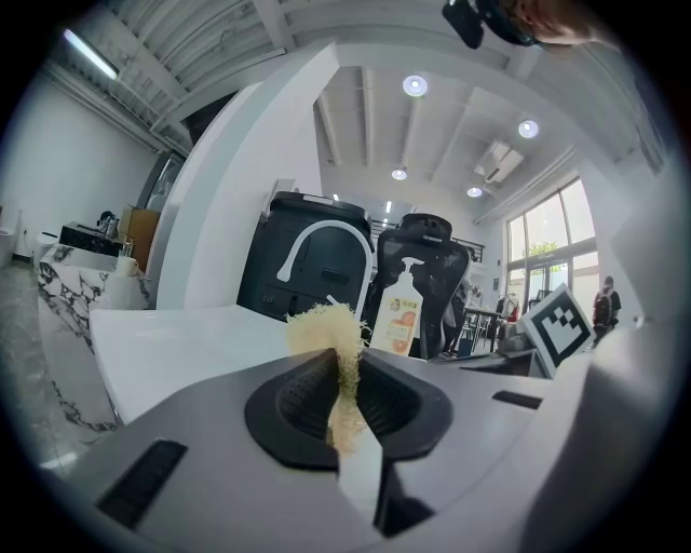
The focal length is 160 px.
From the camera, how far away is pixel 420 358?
71.7 centimetres

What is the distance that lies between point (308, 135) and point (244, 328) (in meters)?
3.191

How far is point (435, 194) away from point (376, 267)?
22.017ft

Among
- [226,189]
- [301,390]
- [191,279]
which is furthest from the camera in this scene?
[226,189]

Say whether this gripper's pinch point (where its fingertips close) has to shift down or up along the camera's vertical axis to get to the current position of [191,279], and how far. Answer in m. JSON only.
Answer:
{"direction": "up", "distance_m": 0.029}

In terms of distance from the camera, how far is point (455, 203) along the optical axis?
5563 mm

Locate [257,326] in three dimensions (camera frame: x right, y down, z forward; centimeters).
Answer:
(-27.1, 17.8, 46.8)

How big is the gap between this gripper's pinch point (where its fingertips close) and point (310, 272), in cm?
58.3

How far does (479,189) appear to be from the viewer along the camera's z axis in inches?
175.51

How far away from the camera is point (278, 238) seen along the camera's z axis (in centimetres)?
69.5

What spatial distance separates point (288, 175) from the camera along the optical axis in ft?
7.080

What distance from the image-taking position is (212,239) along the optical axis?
432mm

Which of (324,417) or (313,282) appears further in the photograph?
(313,282)

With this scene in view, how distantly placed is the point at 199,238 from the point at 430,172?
7285mm

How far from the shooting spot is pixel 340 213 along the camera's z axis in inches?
26.66

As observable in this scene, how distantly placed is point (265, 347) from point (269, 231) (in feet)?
1.694

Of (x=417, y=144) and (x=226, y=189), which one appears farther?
(x=417, y=144)

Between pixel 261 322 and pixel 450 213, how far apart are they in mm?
7304

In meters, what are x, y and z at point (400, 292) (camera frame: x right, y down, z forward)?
(0.141, 0.052, 0.386)

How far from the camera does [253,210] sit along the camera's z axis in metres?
0.583

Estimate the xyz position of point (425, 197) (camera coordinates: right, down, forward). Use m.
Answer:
(3.315, -2.954, 5.760)

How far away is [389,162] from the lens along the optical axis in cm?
562.9

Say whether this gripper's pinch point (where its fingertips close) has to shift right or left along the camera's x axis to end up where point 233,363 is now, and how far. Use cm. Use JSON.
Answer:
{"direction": "left", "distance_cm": 27.3}

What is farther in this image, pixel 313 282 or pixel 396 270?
pixel 396 270

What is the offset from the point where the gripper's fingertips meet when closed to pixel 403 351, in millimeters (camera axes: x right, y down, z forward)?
(140, 144, 251)

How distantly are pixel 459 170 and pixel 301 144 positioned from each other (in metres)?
5.791

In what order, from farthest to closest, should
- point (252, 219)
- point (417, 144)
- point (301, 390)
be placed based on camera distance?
point (417, 144) → point (252, 219) → point (301, 390)
